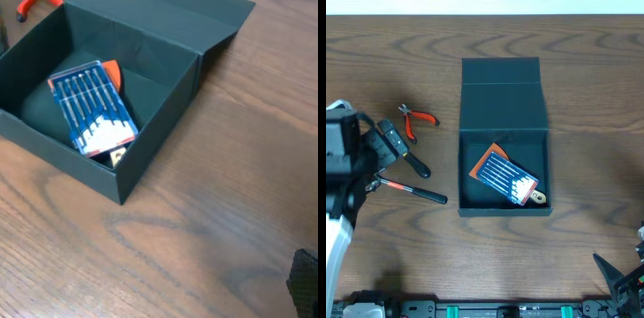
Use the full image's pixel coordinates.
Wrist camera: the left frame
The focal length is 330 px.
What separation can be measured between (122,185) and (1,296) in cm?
16.2

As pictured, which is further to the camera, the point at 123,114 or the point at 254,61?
the point at 254,61

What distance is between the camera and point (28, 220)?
349 mm

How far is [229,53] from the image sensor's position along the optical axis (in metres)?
0.492

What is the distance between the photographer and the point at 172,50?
1.273ft

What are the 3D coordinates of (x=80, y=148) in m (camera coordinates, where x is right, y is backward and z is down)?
(-0.090, -0.368, -0.013)

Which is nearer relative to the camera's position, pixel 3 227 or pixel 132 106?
pixel 3 227

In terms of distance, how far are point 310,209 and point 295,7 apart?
0.357 m

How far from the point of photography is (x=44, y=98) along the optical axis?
1.415 ft

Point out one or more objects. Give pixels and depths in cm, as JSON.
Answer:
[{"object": "blue striped packet", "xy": [90, 103], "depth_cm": 39.5}]

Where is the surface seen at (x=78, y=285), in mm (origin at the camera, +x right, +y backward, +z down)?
(-81, -320, 126)

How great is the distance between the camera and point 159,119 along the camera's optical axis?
0.350 m

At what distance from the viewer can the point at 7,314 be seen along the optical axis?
302mm

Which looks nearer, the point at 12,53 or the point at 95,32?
the point at 12,53

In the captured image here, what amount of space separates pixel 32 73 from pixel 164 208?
0.248m

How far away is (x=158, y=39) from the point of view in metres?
0.386

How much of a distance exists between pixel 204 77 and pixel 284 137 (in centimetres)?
13.6

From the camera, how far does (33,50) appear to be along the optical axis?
0.402 metres
